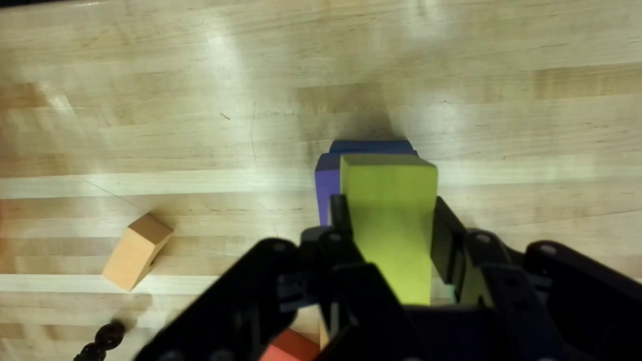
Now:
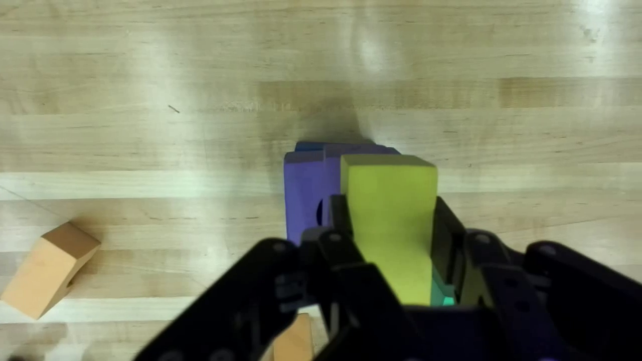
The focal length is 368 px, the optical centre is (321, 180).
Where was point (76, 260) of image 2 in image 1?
[155, 246]
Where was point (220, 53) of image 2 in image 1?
[262, 65]
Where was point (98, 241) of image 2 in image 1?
[171, 229]
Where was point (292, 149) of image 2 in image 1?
[328, 148]
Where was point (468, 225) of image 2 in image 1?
[503, 215]
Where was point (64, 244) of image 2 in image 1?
[145, 233]
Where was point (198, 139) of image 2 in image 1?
[247, 141]
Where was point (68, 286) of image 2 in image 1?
[150, 265]
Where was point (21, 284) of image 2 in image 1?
[116, 264]
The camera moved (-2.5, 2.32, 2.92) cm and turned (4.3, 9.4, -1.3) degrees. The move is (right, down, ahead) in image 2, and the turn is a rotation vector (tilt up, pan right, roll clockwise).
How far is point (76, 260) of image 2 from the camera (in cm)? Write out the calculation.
Same point in image 1: (155, 246)
Lens distortion: small
With the camera's turn undone = (155, 246) rotated by (-4.3, -9.4, 1.3) degrees = (70, 278)
Disparity in y = 278 - 260 = 18 px
Pixels from centre = 278 - 180 = 98 px
Depth = (focal length × move down - pixels from centre × move ahead) / disparity = (368 × 2.32 - 98 × 2.92) / 18 = (853.76 - 286.16) / 18 = 567.6 / 18 = 31.5 cm
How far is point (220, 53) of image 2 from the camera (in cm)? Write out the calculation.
Same point in image 1: (262, 65)
Lens distortion: small
With the camera's turn undone = (262, 65) rotated by (-4.3, -9.4, 1.3) degrees = (202, 89)
Disparity in y = 89 - 53 = 36 px
Pixels from centre = 89 - 180 = -91 px
Depth = (focal length × move down - pixels from centre × move ahead) / disparity = (368 × 2.32 - (-91) × 2.92) / 36 = (853.76 - (-265.72)) / 36 = 1119.48 / 36 = 31.1 cm
